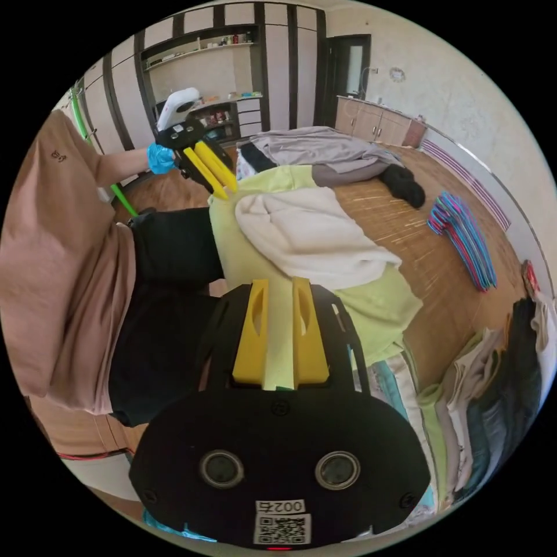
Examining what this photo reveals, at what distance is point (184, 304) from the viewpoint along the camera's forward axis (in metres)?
0.26

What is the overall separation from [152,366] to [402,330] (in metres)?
0.44

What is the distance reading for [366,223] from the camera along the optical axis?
0.40 m

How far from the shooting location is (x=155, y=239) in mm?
276

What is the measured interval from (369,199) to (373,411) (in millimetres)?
587

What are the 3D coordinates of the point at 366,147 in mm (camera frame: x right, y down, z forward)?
(445, -684, 598)

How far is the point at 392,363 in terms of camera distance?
0.25m

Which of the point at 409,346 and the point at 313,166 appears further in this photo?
the point at 313,166

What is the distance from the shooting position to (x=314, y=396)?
1.86 inches

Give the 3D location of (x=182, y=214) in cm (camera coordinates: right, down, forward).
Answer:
(-23.0, -15.4, 32.4)

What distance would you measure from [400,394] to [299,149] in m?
0.85

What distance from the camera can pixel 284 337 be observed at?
207mm

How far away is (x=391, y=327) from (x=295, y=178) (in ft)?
1.51

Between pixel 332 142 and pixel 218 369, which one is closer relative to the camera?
pixel 218 369

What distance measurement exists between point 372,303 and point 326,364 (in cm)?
24.1

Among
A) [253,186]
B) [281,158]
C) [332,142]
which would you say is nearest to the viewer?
[253,186]

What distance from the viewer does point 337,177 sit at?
47.2cm

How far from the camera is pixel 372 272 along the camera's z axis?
0.28 meters

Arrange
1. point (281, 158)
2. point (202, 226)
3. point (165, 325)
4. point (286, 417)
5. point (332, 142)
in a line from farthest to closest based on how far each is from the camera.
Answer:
point (332, 142), point (281, 158), point (202, 226), point (165, 325), point (286, 417)

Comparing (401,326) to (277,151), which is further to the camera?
(277,151)

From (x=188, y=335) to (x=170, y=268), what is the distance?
0.15 m

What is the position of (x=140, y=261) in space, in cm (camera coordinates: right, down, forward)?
(-27.5, -3.6, 25.0)

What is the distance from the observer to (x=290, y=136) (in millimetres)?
634
